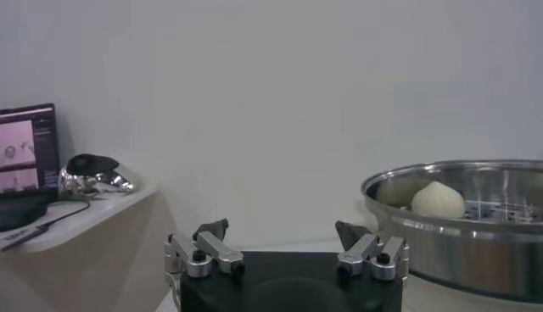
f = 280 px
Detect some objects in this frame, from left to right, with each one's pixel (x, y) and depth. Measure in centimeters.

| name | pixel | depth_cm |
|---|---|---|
| black laptop | [30, 161] | 73.7 |
| silver and black object | [85, 176] | 67.2 |
| metal steamer pot | [496, 249] | 25.3 |

